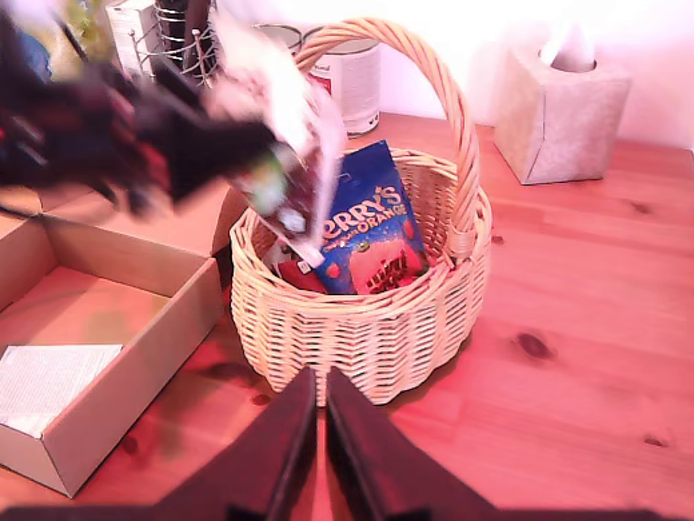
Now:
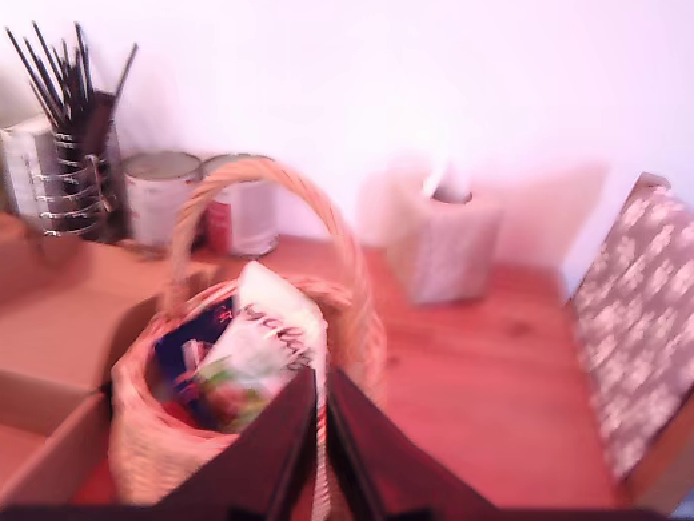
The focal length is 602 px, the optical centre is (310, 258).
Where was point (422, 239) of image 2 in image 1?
[537, 113]
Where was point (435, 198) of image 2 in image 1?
[554, 66]
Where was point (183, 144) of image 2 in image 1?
[284, 17]
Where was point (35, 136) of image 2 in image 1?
[140, 13]
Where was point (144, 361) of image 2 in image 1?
[252, 228]
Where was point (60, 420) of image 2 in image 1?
[178, 282]
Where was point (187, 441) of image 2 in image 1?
[292, 300]
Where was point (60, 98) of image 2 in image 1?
out of view
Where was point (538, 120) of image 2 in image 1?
out of view
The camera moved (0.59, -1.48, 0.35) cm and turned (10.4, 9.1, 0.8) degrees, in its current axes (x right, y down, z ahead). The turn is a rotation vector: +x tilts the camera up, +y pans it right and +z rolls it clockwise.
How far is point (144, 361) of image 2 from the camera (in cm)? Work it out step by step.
Same point in image 1: (252, 228)
Lens distortion: small
With the camera's turn undone = (252, 228) rotated by (-10.4, -9.1, -0.8) degrees = (152, 340)
Shift in y = 340 - 361 = -21 px
Pixels from centre = 340 - 258 = 82 px
Depth = (focal length × move down - pixels from centre × move ahead) / shift = (602 × (-1.48) - 82 × 0.35) / (-21) = (-890.96 - 28.7) / (-21) = -919.66 / (-21) = 43.8 cm
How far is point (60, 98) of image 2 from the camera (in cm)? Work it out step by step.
Same point in image 1: out of view, so can't triangulate
Depth ≈ 79.0 cm
